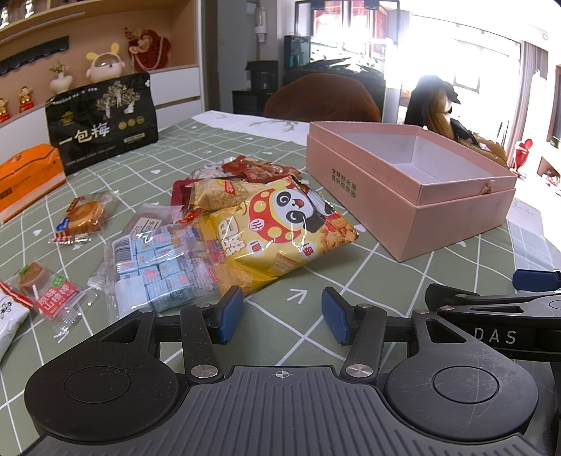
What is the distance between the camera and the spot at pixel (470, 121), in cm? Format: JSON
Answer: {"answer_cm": 320.5}
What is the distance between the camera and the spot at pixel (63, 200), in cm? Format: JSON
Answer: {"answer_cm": 28.6}
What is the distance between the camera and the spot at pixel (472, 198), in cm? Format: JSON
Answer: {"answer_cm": 18.5}
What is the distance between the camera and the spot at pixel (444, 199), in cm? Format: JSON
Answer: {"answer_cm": 17.4}
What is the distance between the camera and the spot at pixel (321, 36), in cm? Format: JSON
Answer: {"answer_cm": 235.1}
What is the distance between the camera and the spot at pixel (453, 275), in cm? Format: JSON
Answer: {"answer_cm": 18.3}
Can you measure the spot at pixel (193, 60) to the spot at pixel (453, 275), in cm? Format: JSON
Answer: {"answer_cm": 156.4}
